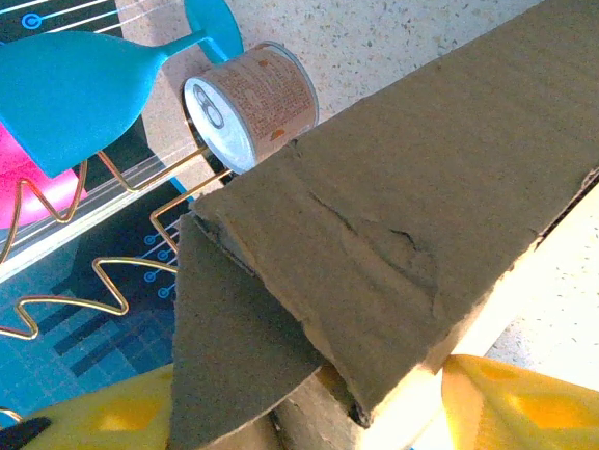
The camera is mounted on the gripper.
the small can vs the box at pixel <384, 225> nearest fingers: The box
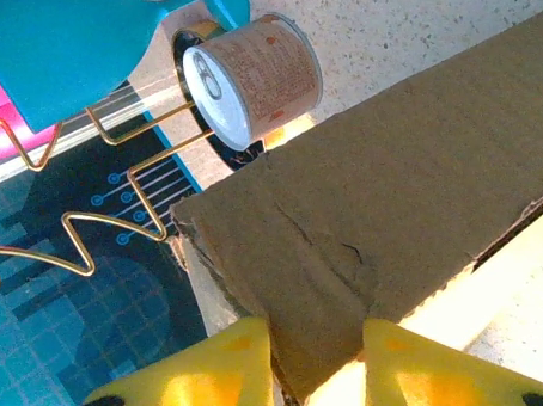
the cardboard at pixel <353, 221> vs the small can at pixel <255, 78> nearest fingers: The cardboard
